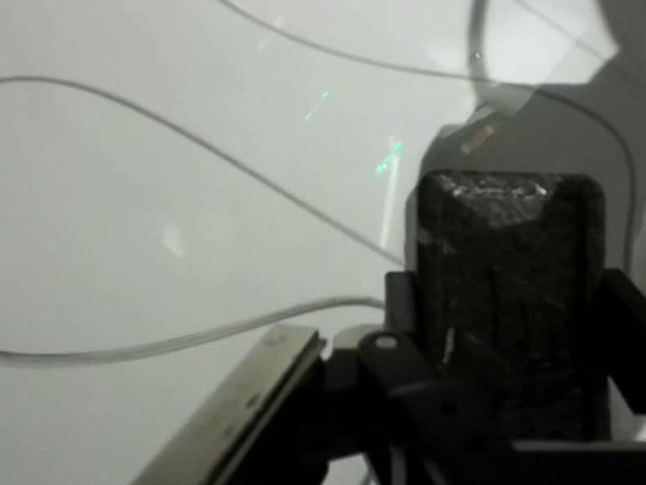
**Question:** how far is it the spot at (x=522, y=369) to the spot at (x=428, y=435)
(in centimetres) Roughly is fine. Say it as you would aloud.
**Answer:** Seven centimetres

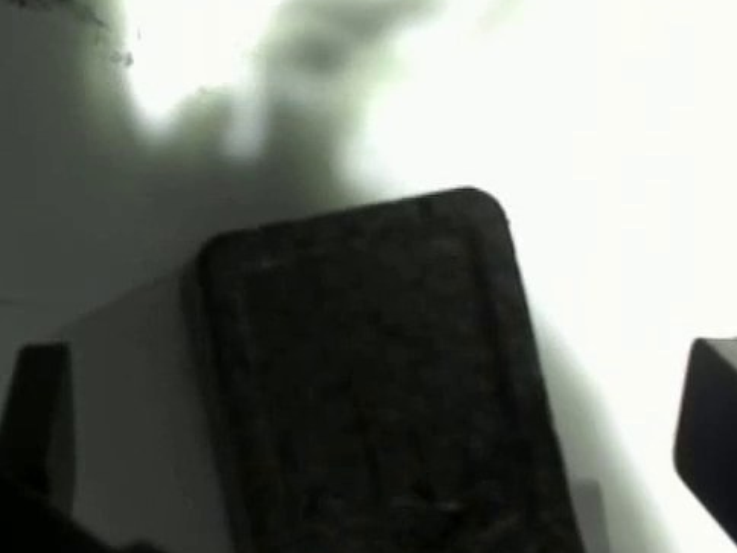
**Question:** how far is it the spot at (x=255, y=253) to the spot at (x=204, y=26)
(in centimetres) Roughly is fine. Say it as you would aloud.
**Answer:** Five centimetres

